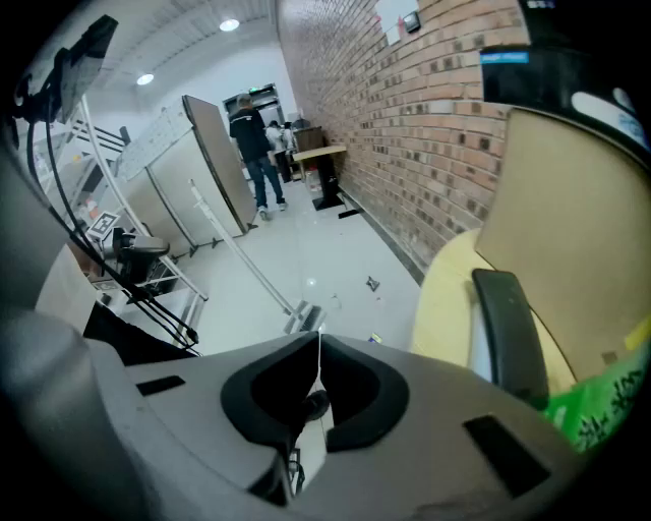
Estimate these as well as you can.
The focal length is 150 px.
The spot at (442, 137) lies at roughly 42 cm from the camera.
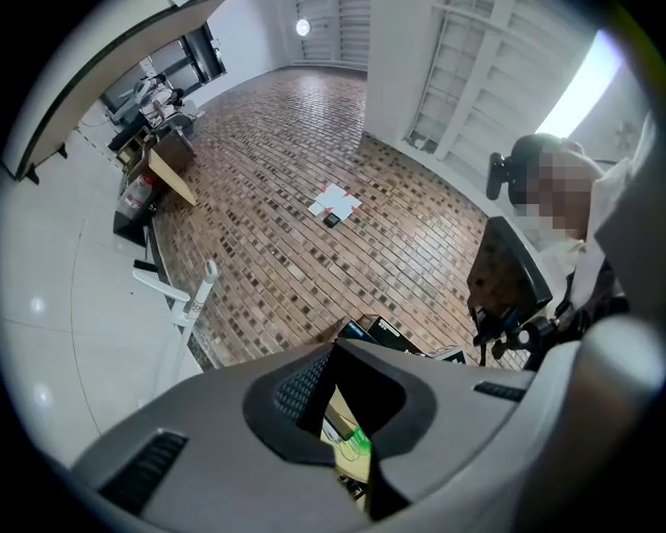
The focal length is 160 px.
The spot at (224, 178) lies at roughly 124 cm from the camera.
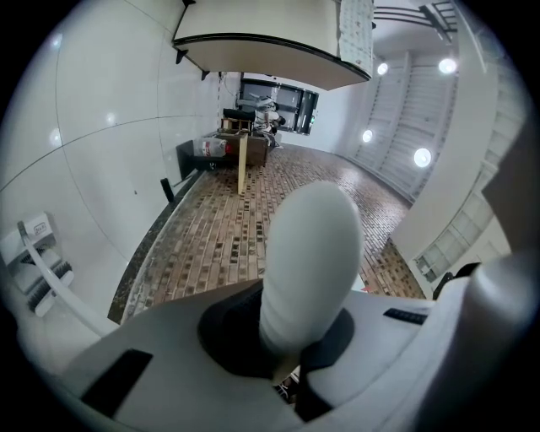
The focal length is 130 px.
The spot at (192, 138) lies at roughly 134 cm from the camera.
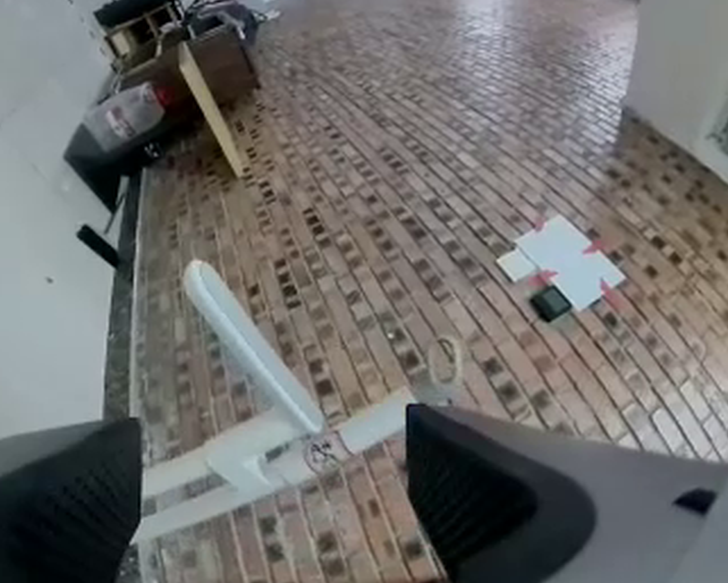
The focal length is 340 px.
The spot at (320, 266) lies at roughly 113 cm from the camera.
